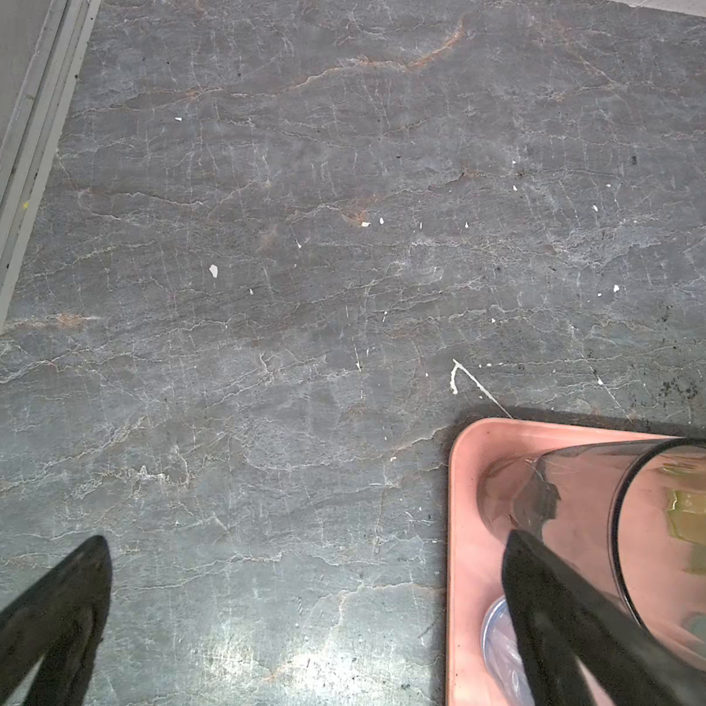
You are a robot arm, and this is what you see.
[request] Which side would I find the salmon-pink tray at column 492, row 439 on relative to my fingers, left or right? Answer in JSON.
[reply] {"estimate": "right"}
